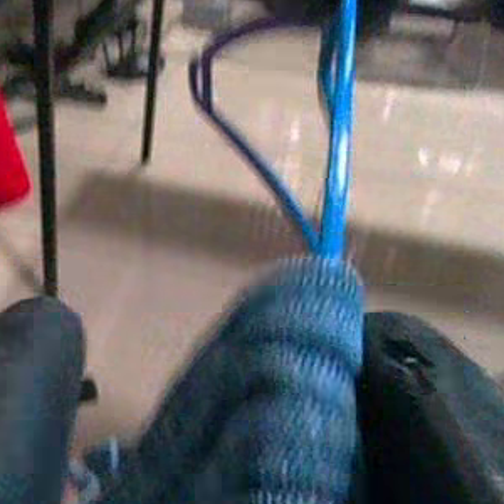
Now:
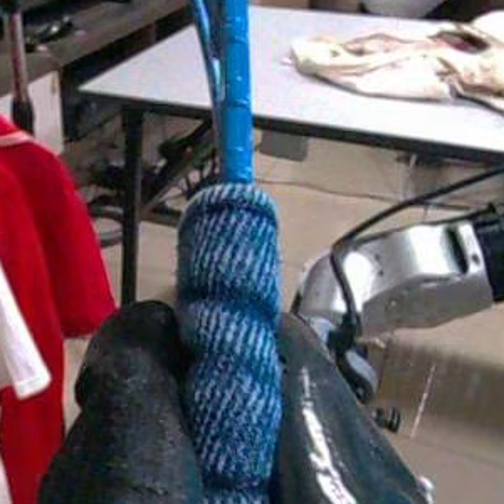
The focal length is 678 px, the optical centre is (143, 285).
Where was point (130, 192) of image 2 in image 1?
[42, 61]
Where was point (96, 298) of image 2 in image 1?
[13, 177]
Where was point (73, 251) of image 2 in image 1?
out of view
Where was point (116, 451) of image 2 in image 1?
on the gripper
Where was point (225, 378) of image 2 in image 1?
moved
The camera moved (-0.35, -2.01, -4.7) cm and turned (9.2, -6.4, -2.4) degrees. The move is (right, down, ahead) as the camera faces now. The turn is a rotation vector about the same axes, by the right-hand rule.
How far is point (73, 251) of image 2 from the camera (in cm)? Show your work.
In image 1: out of view, so can't triangulate
Depth by eye ≈ 76.2 cm
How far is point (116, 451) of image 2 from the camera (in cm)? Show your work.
In image 1: it moves with the camera, so can't triangulate
Depth by eye ≈ 6.2 cm
